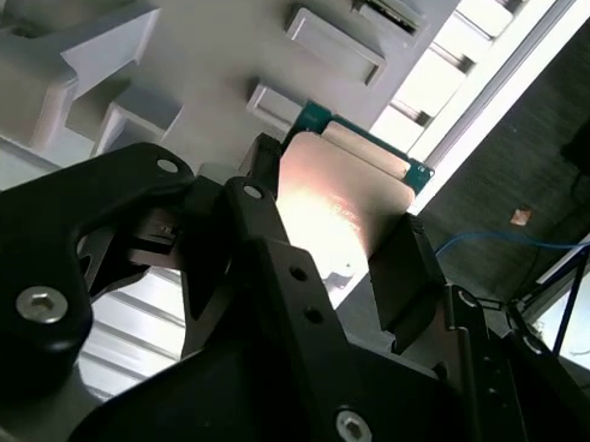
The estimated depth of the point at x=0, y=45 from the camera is 15 cm.
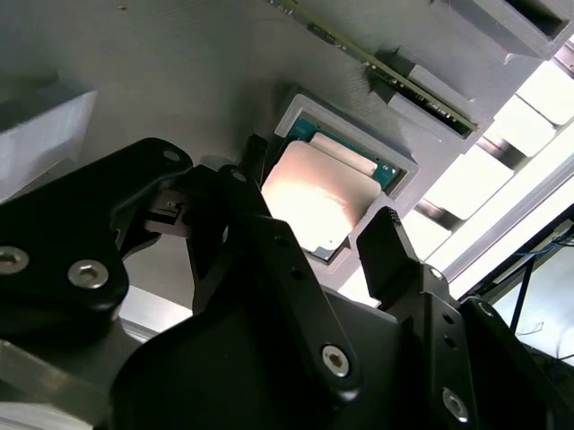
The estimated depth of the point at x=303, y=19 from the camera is 12 cm.
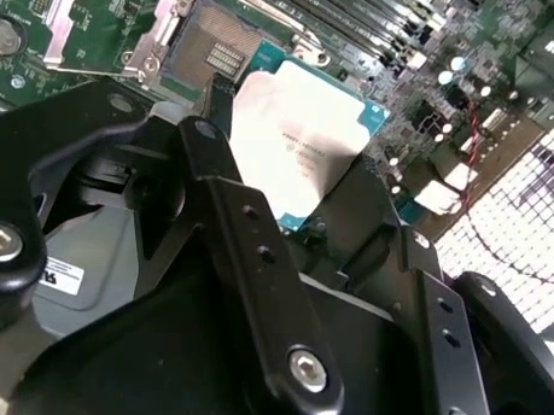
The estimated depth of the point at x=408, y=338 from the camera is 9 cm.
